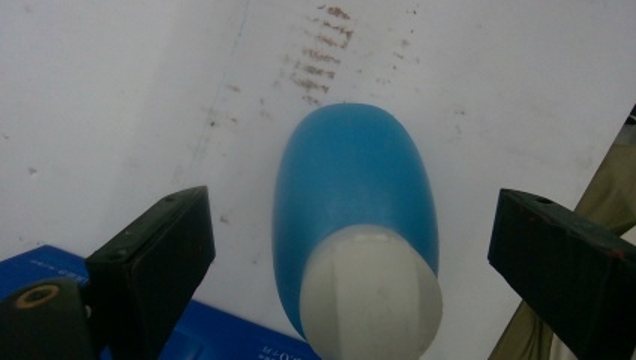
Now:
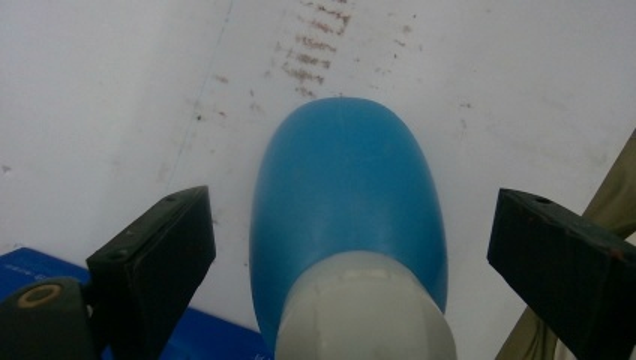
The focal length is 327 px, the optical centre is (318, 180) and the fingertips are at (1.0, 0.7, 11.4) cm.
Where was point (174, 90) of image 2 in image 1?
[190, 98]
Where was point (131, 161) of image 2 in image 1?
[148, 163]
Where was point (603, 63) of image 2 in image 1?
[587, 74]
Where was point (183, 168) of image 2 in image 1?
[197, 171]
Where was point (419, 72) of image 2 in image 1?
[416, 82]
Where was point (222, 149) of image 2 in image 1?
[234, 152]
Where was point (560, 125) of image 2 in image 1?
[548, 131]
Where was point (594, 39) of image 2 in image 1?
[578, 53]
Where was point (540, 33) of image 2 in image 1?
[528, 47]
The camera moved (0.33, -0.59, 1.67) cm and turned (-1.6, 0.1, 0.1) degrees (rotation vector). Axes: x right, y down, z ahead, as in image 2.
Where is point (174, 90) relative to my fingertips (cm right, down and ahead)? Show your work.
Match in image 1: (190, 98)
Lens distortion: small
Without the rotation = (190, 98) rotated by (1.6, -0.1, -0.1) degrees = (188, 88)
Disparity in x = 188 - 174 = 14 px
Pixels from centre = 188 - 318 = -130 px
Depth = (focal length * move right - pixels from centre * move ahead) / disparity = (327 * 0.33 - (-130) * 1.67) / 14 = (107.91 - (-217.1)) / 14 = 325.01 / 14 = 23.2 cm
Right of the camera = (x - centre x) * depth / focal length = (174 - 318) * 23.2 / 327 = -10.2 cm
Down from the camera = (y - centre y) * depth / focal length = (90 - 180) * 23.2 / 327 = -6.4 cm
From the fingertips = (right, down, depth) - fingertips = (-10.2, -6.4, 23.2) - (1.0, 0.7, 11.4) = (-11.2, -7.1, 11.8) cm
Would closing now pinch that exact spot? no
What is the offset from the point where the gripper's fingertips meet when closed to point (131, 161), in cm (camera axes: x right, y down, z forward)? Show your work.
Match in image 1: (148, 163)
Lens distortion: small
Without the rotation = (148, 163) rotated by (1.6, -0.1, -0.1) degrees = (147, 154)
Disparity in x = 147 - 131 = 16 px
Pixels from centre = 147 - 318 = -171 px
Depth = (focal length * move right - pixels from centre * move ahead) / disparity = (327 * 0.33 - (-171) * 1.67) / 16 = (107.91 - (-285.57)) / 16 = 393.48 / 16 = 24.6 cm
Right of the camera = (x - centre x) * depth / focal length = (131 - 318) * 24.6 / 327 = -14.1 cm
Down from the camera = (y - centre y) * depth / focal length = (161 - 180) * 24.6 / 327 = -1.4 cm
From the fingertips = (right, down, depth) - fingertips = (-14.1, -1.4, 24.6) - (1.0, 0.7, 11.4) = (-15.1, -2.1, 13.2) cm
Would closing now pinch that exact spot? no
